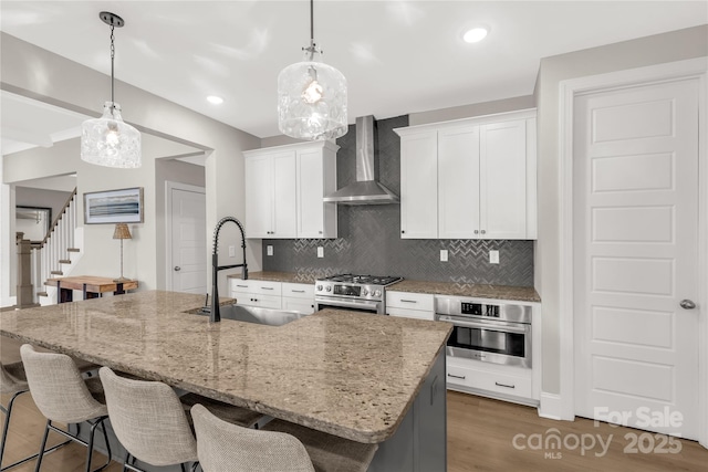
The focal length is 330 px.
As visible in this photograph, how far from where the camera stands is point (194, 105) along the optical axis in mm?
3424

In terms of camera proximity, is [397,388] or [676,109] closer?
[397,388]

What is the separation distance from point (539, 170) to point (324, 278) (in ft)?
7.91

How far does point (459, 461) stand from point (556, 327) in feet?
4.08

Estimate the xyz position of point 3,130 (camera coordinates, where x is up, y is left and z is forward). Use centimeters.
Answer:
(149, 497, 465)

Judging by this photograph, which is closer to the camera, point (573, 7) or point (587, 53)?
point (573, 7)

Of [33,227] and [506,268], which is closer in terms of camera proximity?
[506,268]

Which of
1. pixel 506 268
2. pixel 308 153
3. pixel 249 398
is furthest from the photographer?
pixel 308 153

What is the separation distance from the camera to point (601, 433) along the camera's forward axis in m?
2.34

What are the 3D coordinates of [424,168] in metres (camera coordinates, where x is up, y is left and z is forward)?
(0.69, -0.72, 3.33)

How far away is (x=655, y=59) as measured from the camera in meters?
2.27

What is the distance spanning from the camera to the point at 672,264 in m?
2.26

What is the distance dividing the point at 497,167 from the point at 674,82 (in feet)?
4.06

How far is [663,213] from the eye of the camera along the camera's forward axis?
7.48 feet

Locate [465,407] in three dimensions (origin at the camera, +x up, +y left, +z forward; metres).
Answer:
(-1.42, -0.92, 2.71)

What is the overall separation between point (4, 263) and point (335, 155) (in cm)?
661

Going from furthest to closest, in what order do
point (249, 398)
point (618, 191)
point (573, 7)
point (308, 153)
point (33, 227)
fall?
point (33, 227)
point (308, 153)
point (618, 191)
point (573, 7)
point (249, 398)

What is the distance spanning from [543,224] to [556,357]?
1032 mm

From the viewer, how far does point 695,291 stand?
2.21m

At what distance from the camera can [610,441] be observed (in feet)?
7.39

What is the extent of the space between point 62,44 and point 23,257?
578 centimetres

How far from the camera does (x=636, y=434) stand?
91.2 inches

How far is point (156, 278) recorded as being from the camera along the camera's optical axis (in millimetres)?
4359
